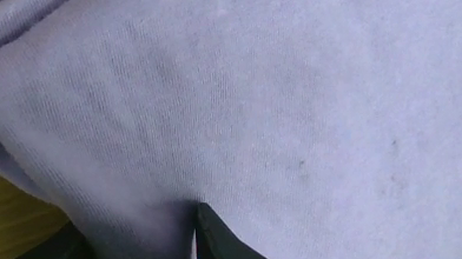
The cloth at (297, 48), left or right of the fingertips, and how much? My estimate is 1.9 in to the right.
